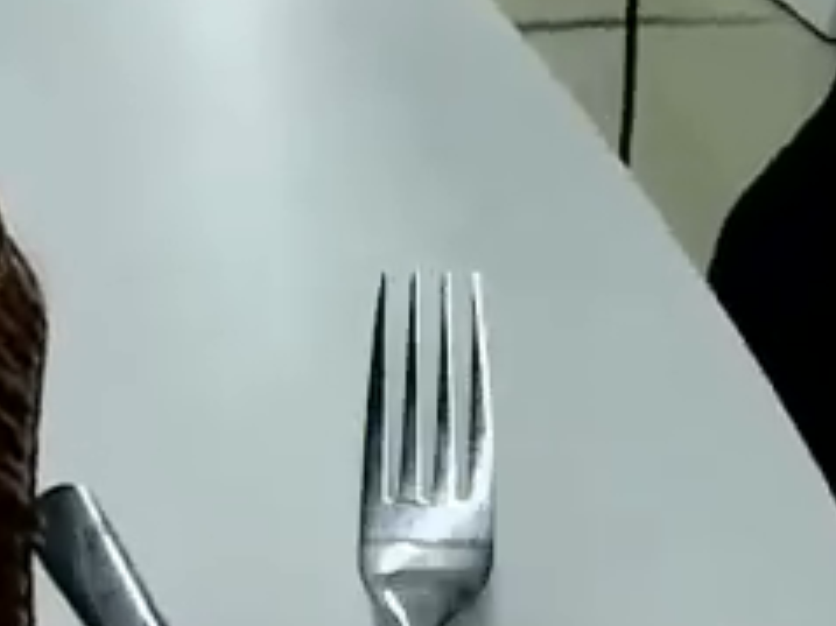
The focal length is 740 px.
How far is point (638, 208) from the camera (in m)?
0.229
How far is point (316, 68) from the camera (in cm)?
28.4
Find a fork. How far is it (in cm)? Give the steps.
Location: (424, 512)
Opposite edges: (362, 542), (491, 542)
Size in the image = 491 − 362 = 129 px
Real size ≈ 2.4 cm
Distance = focal length × real size ÷ size in the image = 740 × 2.4 ÷ 129 = 13.8 cm
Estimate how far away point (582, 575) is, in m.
0.153
